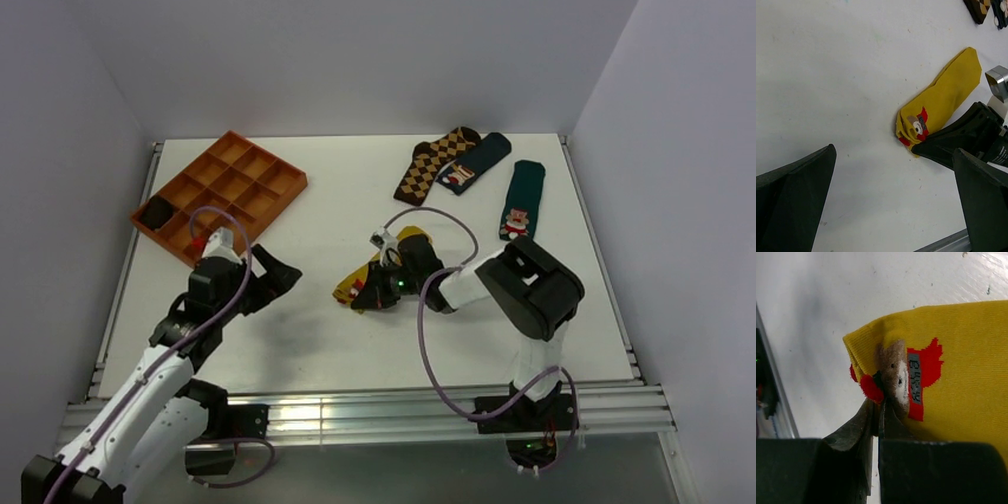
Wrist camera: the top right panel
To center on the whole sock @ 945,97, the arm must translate right.
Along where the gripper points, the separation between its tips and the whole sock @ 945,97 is 7.6 inches.
